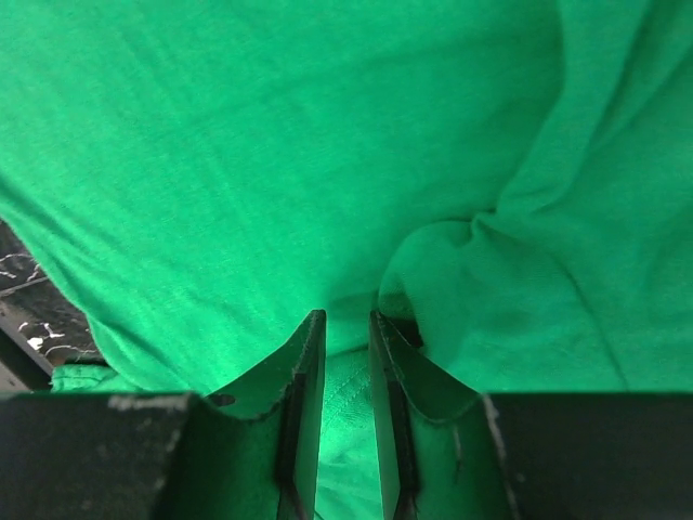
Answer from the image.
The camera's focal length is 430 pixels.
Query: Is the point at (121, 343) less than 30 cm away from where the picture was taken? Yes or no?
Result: Yes.
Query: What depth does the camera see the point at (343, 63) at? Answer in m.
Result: 0.109 m.
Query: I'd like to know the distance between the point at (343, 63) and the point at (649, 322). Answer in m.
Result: 0.115 m.
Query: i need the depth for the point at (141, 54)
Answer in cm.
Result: 12.4 cm.
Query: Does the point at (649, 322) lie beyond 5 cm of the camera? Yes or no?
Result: Yes.
